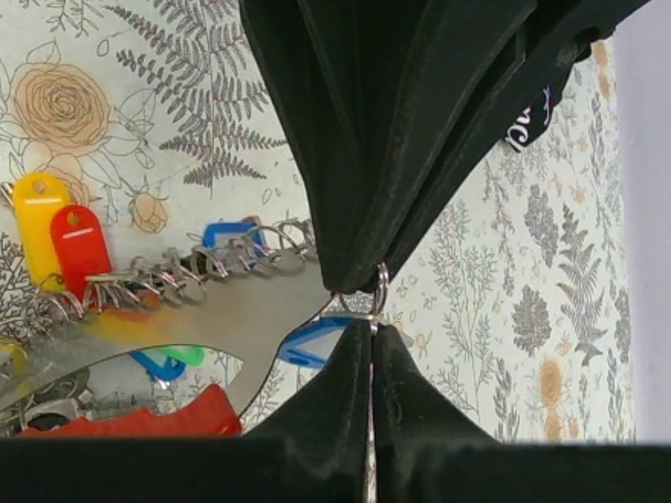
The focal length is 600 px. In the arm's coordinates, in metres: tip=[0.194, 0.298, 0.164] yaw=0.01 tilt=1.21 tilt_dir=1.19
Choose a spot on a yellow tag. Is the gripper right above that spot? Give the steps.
Yellow tag: pixel (42, 193)
Going straight down, the gripper lands at: (183, 344)
Error right in the image ≈ -0.038 m
Error up in the image ≈ 0.060 m
Image right, in the arm's axes = (cos(yaw), sin(yaw)) = (cos(0.01), sin(0.01)) = (1.000, 0.010)
Image up, in the arm's axes = (-sin(yaw), cos(yaw)) = (-0.010, 1.000)
Move = error right × image right + error up × image up = -0.038 × (1.000, 0.010) + 0.060 × (-0.010, 1.000) = (-0.039, 0.060) m
Goal = tip + move = (0.194, 0.298) + (-0.039, 0.060) = (0.155, 0.358) m
Length of the move = √((-0.039)² + 0.060²) = 0.072 m
Lined up (within 0.02 m)? 0.072 ≥ 0.02, so no
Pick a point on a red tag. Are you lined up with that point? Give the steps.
Red tag: pixel (75, 230)
Going straight down, the gripper lands at: (183, 344)
Error right in the image ≈ -0.026 m
Error up in the image ≈ 0.046 m
Image right, in the arm's axes = (cos(yaw), sin(yaw)) = (cos(0.01), sin(0.01)) = (1.000, 0.010)
Image up, in the arm's axes = (-sin(yaw), cos(yaw)) = (-0.010, 1.000)
Move = error right × image right + error up × image up = -0.026 × (1.000, 0.010) + 0.046 × (-0.010, 1.000) = (-0.026, 0.046) m
Goal = tip + move = (0.194, 0.298) + (-0.026, 0.046) = (0.168, 0.344) m
Length of the move = √((-0.026)² + 0.046²) = 0.053 m
Lined up (within 0.02 m)? 0.053 ≥ 0.02, so no
